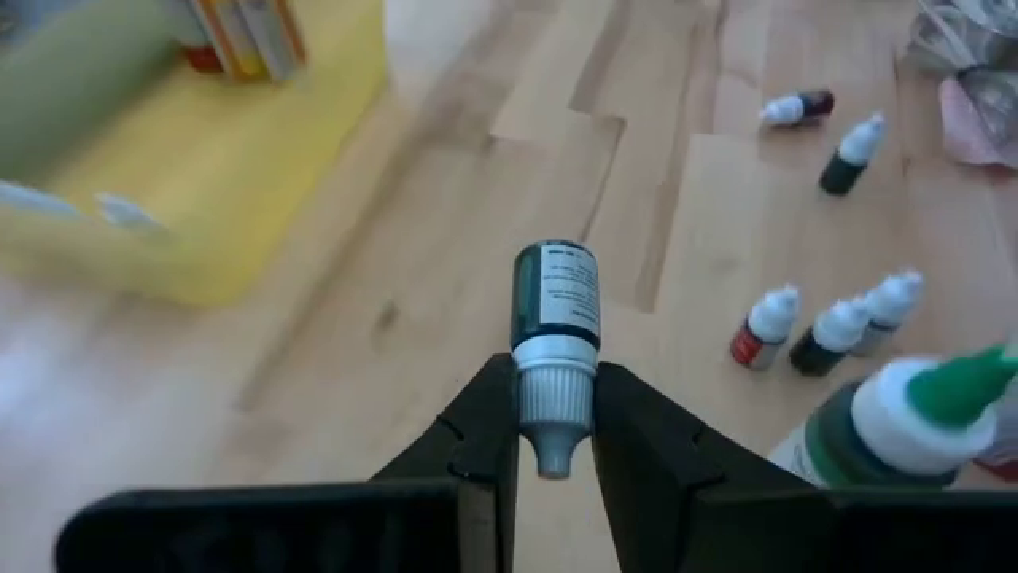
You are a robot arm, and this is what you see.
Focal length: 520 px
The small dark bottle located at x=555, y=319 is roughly 1.6 cm across.
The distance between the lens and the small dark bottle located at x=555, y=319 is 10.1 cm.
